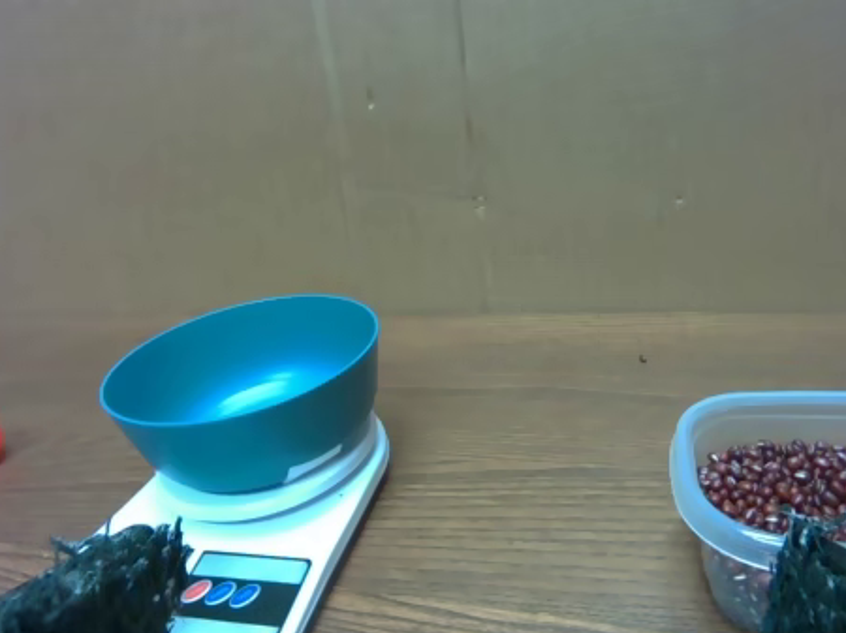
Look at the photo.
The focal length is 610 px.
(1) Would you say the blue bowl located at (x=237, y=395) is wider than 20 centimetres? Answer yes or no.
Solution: No.
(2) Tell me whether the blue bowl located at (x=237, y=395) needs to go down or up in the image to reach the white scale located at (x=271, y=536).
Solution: down
